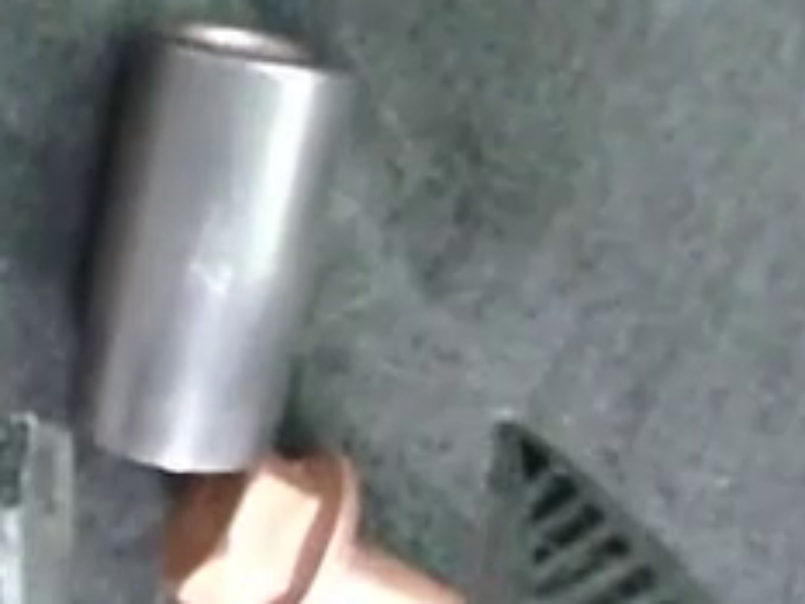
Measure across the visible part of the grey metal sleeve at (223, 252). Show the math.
True size ~ 2.0 cm
Endpoints: (98, 224), (310, 273)
Size in pixels = sqrt((310 - 98)**2 + (273 - 224)**2) = 218 px
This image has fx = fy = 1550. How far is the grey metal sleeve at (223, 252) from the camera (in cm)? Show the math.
Depth = focal length * true size / size in pixels = 1550 * 2.0 / 218 = 14.2 cm
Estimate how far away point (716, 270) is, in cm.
15.5
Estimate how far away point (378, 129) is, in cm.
14.9
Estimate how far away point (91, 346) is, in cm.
14.7
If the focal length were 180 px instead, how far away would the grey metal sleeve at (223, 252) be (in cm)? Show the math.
Depth = focal length * true size / size in pixels = 180 * 2.0 / 218 = 1.7 cm
